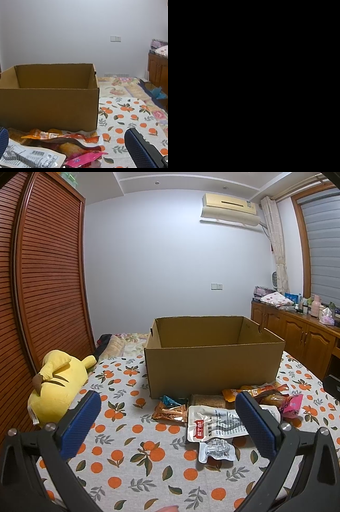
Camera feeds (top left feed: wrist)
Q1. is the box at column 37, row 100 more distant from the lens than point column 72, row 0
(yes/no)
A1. No.

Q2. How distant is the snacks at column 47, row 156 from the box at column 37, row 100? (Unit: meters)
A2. It comes to 0.121 meters.

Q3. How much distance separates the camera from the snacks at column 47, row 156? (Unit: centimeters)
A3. 22.2 centimeters or so.

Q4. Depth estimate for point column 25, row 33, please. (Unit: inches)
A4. The depth is 81.1 inches.

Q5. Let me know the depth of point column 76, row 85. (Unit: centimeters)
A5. The depth is 52.5 centimeters.

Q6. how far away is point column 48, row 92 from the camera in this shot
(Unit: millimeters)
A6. 285 millimeters, roughly.

